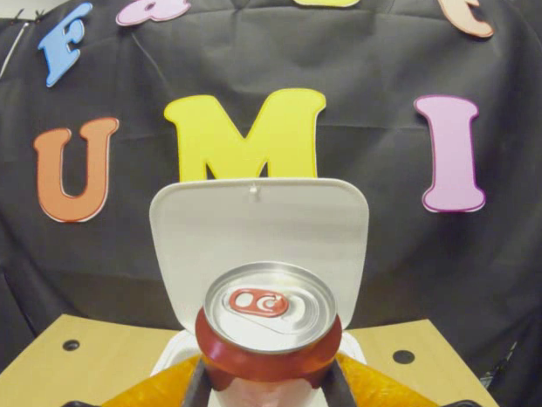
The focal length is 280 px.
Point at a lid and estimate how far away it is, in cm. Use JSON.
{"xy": [229, 223], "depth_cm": 23.2}
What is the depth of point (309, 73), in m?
0.506
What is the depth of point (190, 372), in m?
0.113
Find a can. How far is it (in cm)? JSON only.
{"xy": [267, 319], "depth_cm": 10.1}
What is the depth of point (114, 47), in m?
0.489
